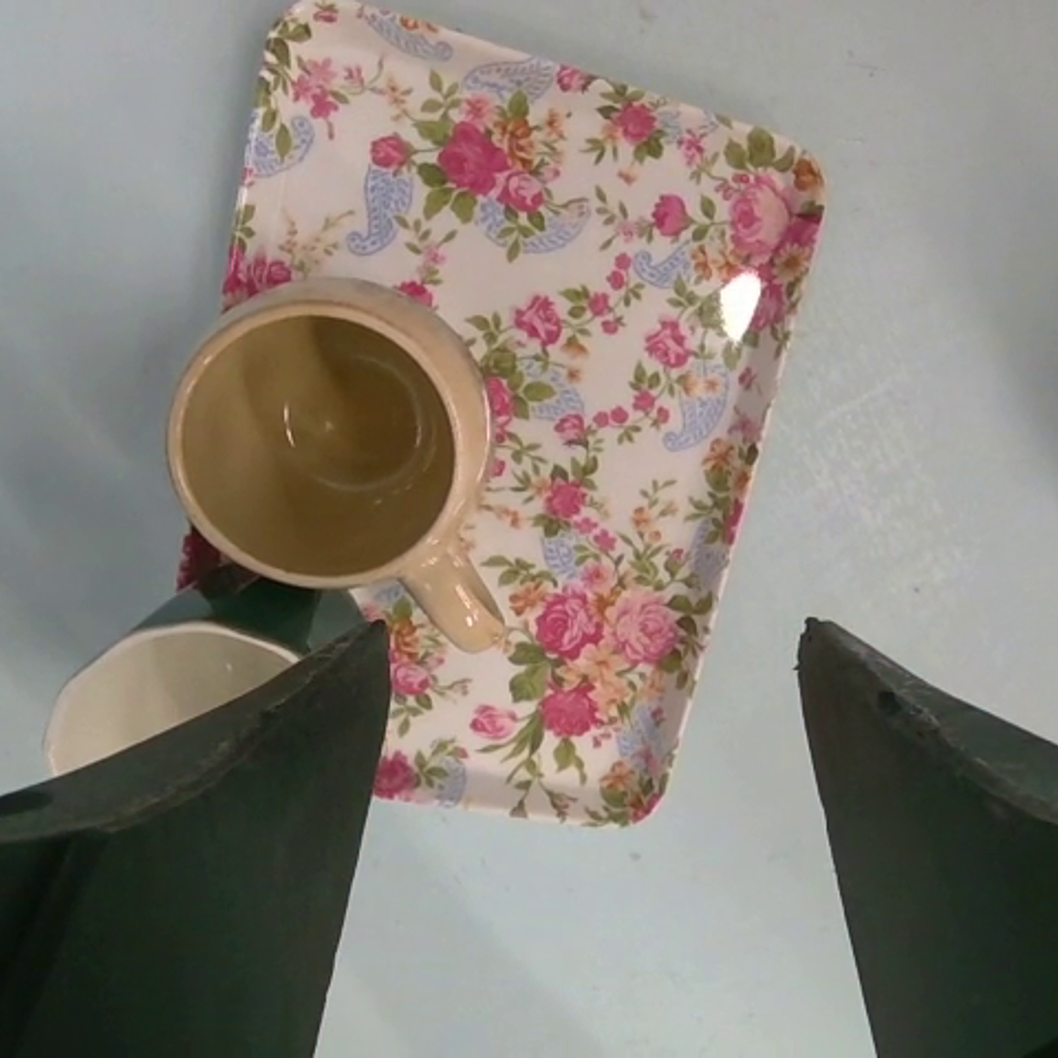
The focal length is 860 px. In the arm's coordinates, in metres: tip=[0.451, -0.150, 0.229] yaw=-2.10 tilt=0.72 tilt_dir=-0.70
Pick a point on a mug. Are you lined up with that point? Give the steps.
Mug: at (329, 408)
Where the gripper would land, going straight down: (527, 491)
Error right in the image ≈ -0.074 m
Error up in the image ≈ 0.035 m
Image right, in the arm's axes = (cos(yaw), sin(yaw)) = (cos(-2.10), sin(-2.10)) = (-0.505, -0.863)
Image up, in the arm's axes = (-sin(yaw), cos(yaw)) = (0.863, -0.505)
Move = error right * image right + error up * image up = -0.074 * (-0.505, -0.863) + 0.035 * (0.863, -0.505) = (0.068, 0.046) m
Goal = tip + move = (0.451, -0.150) + (0.068, 0.046) = (0.519, -0.104) m
Distance to move = sqrt(0.068^2 + 0.046^2) = 0.082 m
Lined up (within 0.02 m)? 0.082 >= 0.02, so no
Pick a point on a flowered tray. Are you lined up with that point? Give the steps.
Flowered tray: at (613, 236)
Where the gripper would land, going straight down: (527, 491)
Error right in the image ≈ 0.036 m
Error up in the image ≈ 0.100 m
Image right, in the arm's axes = (cos(yaw), sin(yaw)) = (cos(-2.10), sin(-2.10)) = (-0.505, -0.863)
Image up, in the arm's axes = (-sin(yaw), cos(yaw)) = (0.863, -0.505)
Move = error right * image right + error up * image up = 0.036 * (-0.505, -0.863) + 0.100 * (0.863, -0.505) = (0.068, -0.082) m
Goal = tip + move = (0.451, -0.150) + (0.068, -0.082) = (0.519, -0.232) m
Distance to move = sqrt(0.068^2 + (-0.082)^2) = 0.107 m
Lined up (within 0.02 m)? 0.107 >= 0.02, so no
